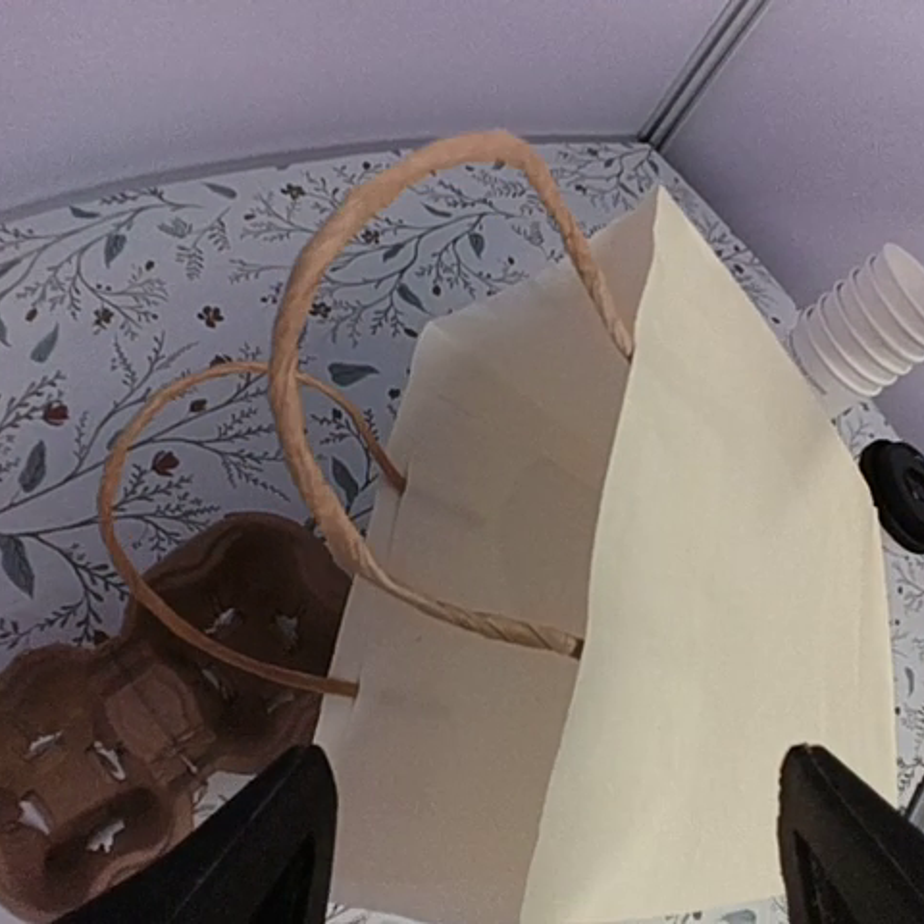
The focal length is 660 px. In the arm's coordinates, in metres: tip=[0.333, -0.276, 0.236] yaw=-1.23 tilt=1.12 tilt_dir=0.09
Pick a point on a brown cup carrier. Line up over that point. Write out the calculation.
Brown cup carrier: at (83, 751)
Going straight down, the gripper lands at: (451, 804)
Gap right in the picture ≈ -0.122 m
Gap up in the picture ≈ 0.006 m
Picture right, in the arm's axes = (cos(yaw), sin(yaw)) = (cos(-1.23), sin(-1.23)) = (0.334, -0.942)
Picture up, in the arm's axes = (-sin(yaw), cos(yaw)) = (0.942, 0.334)
Move = gap right × picture right + gap up × picture up = -0.122 × (0.334, -0.942) + 0.006 × (0.942, 0.334) = (-0.035, 0.117) m
Goal = tip + move = (0.333, -0.276) + (-0.035, 0.117) = (0.298, -0.159) m
Length of the move = √((-0.035)² + 0.117²) = 0.122 m
Lined up already (within 0.02 m)? 0.122 ≥ 0.02, so no
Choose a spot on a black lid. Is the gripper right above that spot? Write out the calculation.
Black lid: at (913, 499)
Going straight down, the gripper lands at: (451, 804)
Gap right in the picture ≈ 0.332 m
Gap up in the picture ≈ 0.196 m
Picture right, in the arm's axes = (cos(yaw), sin(yaw)) = (cos(-1.23), sin(-1.23)) = (0.334, -0.942)
Picture up, in the arm's axes = (-sin(yaw), cos(yaw)) = (0.942, 0.334)
Move = gap right × picture right + gap up × picture up = 0.332 × (0.334, -0.942) + 0.196 × (0.942, 0.334) = (0.296, -0.247) m
Goal = tip + move = (0.333, -0.276) + (0.296, -0.247) = (0.629, -0.523) m
Length of the move = √(0.296² + (-0.247)²) = 0.386 m
Lined up (within 0.02 m)? 0.386 ≥ 0.02, so no
